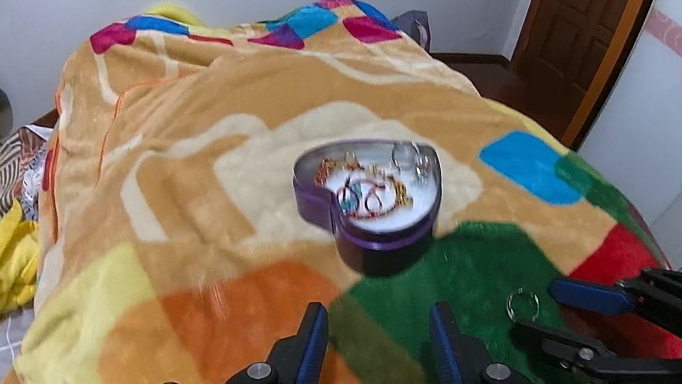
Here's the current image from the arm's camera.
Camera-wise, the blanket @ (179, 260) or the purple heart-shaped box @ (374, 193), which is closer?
blanket
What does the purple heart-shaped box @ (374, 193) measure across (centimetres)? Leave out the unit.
9.1
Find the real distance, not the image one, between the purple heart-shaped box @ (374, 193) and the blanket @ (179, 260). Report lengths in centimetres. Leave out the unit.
12.6
